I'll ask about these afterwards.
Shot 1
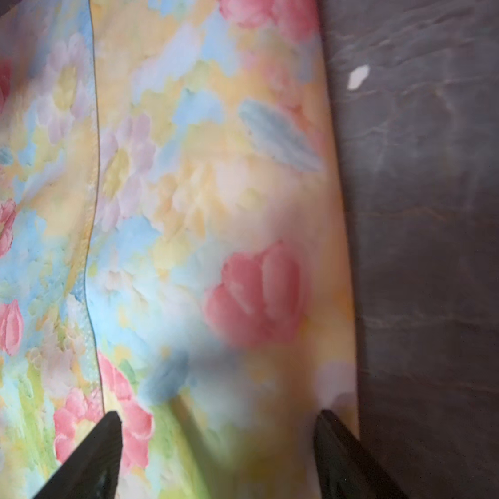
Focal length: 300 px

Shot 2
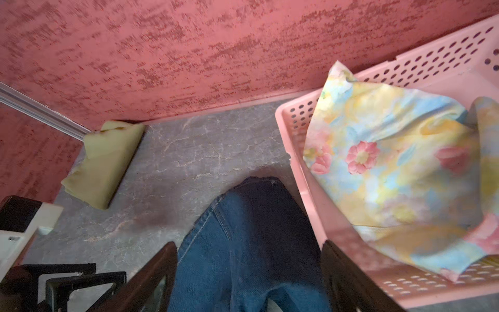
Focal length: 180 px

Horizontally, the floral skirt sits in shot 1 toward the left.
